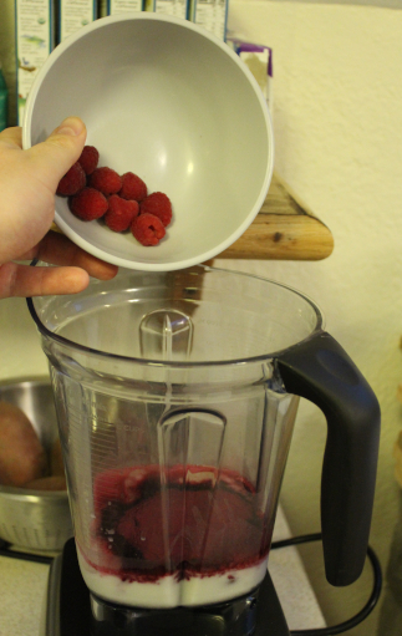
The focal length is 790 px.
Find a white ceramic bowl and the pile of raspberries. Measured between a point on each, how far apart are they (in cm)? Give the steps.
White ceramic bowl: pixel (162, 132), depth: about 53.8 cm
Pile of raspberries: pixel (115, 199), depth: about 50.4 cm
Gap in the image plane: about 5.8 cm
Depth gap = 53.8 - 50.4 = 3.4 cm
Total distance = sqrt(gap in the image plane^2 + depth gap^2) = sqrt(5.8^2 + 3.4^2) = 6.7 cm
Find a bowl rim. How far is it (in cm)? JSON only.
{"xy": [257, 93], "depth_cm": 49.4}
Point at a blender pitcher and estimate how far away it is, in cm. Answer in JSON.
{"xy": [198, 431], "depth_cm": 48.0}
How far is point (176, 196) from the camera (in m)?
0.54
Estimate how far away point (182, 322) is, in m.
0.54
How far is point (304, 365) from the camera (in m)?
0.41
